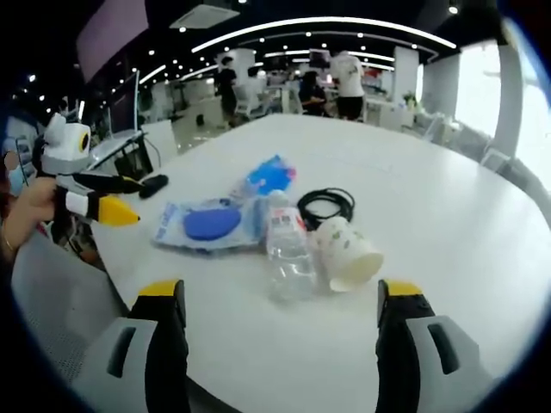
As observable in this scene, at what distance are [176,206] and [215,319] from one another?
242 mm

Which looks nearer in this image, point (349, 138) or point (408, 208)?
point (408, 208)

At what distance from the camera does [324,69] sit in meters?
2.465

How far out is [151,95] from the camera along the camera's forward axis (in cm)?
335.4

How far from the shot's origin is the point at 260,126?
84.1cm

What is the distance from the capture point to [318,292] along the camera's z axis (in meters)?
0.203

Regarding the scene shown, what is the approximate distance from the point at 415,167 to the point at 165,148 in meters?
2.169

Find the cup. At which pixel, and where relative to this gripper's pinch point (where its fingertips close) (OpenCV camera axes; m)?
[346, 254], offset (0.060, -0.001, 0.051)

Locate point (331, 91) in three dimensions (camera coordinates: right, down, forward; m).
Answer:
(0.850, -1.831, 2.518)

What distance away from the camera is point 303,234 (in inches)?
8.67

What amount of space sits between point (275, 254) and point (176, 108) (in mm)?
5556

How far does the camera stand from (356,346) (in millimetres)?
140

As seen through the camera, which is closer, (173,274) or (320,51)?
(173,274)

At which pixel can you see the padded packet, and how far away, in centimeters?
(212, 226), 28.7 centimeters

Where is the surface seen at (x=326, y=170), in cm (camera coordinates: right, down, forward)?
(11.9, -8.1, 44.5)

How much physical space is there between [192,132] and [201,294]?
466.2 centimetres

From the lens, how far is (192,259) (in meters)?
0.248

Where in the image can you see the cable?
[327, 202]

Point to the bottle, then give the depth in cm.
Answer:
(286, 249), 20.6 cm

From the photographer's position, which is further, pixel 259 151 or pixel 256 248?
pixel 259 151

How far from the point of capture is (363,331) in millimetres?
153
